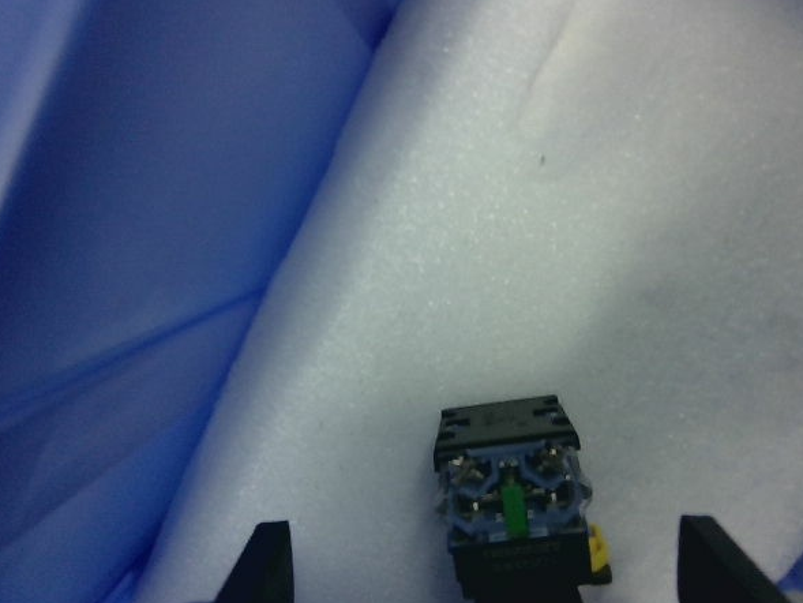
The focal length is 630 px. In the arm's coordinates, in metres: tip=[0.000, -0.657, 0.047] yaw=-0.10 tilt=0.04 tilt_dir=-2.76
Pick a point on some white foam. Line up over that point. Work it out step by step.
White foam: at (592, 201)
Going straight down, the gripper lands at: (479, 533)
Error right in the image ≈ 0.031 m
Error up in the image ≈ 0.082 m
Image right, in the arm's axes = (cos(yaw), sin(yaw)) = (cos(-0.10), sin(-0.10)) = (0.995, -0.100)
Image up, in the arm's axes = (-sin(yaw), cos(yaw)) = (0.100, 0.995)
Move = error right × image right + error up × image up = 0.031 × (0.995, -0.100) + 0.082 × (0.100, 0.995) = (0.039, 0.078) m
Target = tip + move = (0.000, -0.657) + (0.039, 0.078) = (0.039, -0.579) m
Length of the move = √(0.039² + 0.078²) = 0.087 m
Lined up already (within 0.02 m)? 0.087 ≥ 0.02, so no
